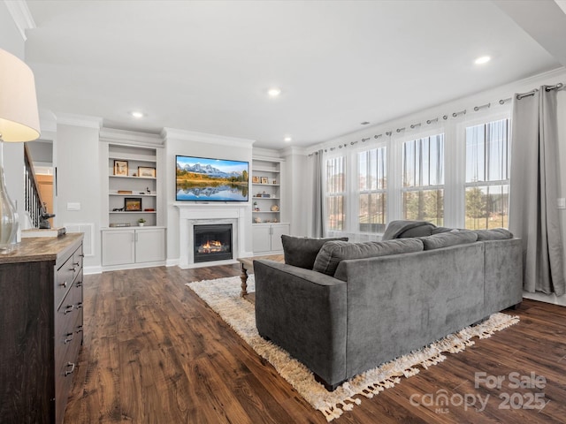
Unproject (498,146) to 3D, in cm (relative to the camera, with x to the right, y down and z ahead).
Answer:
(273, -83, 367)

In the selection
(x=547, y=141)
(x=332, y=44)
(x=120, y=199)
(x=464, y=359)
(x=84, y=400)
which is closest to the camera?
(x=84, y=400)

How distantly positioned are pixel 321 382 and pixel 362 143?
15.1 ft

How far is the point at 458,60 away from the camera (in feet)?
9.56

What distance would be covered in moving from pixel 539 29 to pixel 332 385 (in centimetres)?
281

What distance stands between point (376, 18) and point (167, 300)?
11.6 feet

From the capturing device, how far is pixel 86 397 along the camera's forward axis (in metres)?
1.66

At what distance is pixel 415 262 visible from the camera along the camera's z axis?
203 cm

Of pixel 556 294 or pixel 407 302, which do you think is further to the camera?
pixel 556 294

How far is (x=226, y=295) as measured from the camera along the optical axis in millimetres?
3551

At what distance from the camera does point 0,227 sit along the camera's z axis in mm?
1242

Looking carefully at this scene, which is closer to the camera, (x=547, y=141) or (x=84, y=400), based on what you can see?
(x=84, y=400)

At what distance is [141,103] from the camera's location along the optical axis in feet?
13.3

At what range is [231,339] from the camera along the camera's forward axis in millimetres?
2400

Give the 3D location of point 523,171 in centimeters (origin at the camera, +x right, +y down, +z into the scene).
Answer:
(278, -46, 334)

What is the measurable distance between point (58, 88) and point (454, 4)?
4.30 m

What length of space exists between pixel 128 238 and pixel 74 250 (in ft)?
12.1

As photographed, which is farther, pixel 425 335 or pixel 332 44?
pixel 332 44

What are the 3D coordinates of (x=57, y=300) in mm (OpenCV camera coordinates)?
(-990, 389, 1268)

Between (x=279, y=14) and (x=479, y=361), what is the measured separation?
2.92 metres

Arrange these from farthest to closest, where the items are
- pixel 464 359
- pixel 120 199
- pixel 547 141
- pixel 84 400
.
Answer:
pixel 120 199
pixel 547 141
pixel 464 359
pixel 84 400

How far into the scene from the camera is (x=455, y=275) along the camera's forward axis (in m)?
2.31

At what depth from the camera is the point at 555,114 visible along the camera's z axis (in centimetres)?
315
